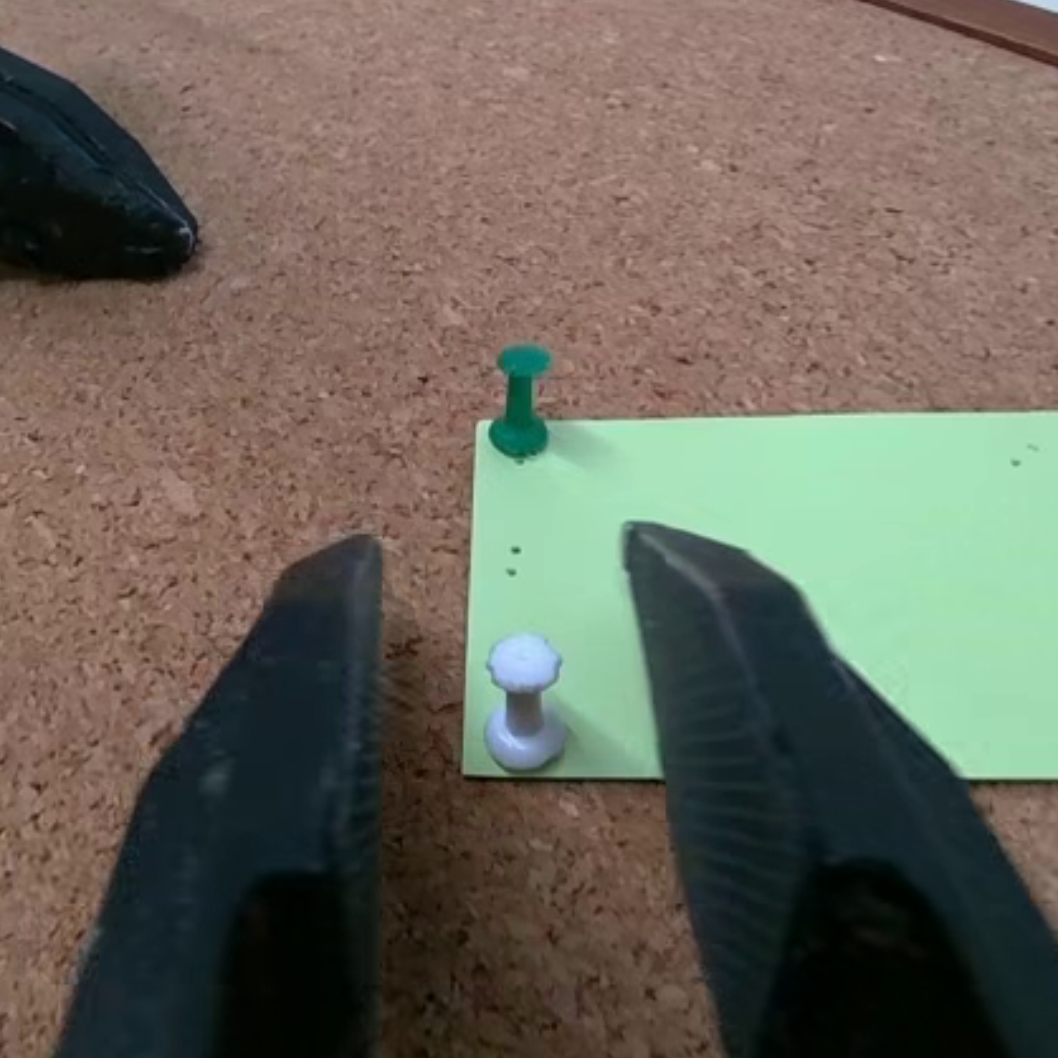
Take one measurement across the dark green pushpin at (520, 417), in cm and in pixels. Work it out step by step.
True size ≈ 1.4 cm
Edge pixels: (519, 459), (523, 345)
Apparent size = √((523 - 519)² + (459 - 345)²) = 114 px
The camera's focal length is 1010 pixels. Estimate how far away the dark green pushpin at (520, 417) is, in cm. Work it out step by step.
Distance from the camera = focal length · true size / apparent size = 1010 · 1.4 / 114 = 12.4 cm
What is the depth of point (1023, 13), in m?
0.208
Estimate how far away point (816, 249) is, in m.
0.156
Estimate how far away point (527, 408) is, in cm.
12.5
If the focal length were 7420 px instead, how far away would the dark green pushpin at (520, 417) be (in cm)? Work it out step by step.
Distance from the camera = focal length · true size / apparent size = 7420 · 1.4 / 114 = 91.1 cm
